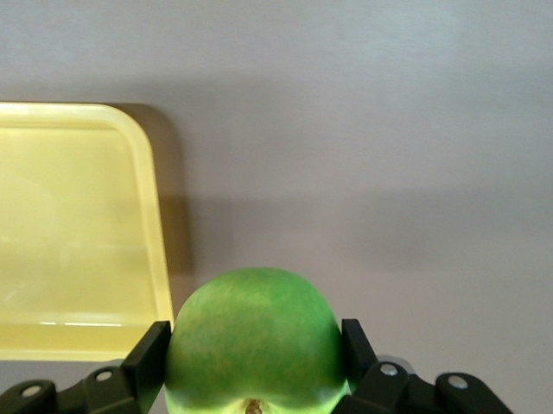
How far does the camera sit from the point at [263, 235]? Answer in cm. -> That's 32.7 cm.
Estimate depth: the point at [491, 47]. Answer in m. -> Looks like 0.257 m.
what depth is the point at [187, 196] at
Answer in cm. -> The depth is 31.1 cm.
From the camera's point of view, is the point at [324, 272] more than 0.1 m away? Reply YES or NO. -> YES
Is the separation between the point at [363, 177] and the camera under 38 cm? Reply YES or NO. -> YES
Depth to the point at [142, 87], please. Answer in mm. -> It's 273 mm away.
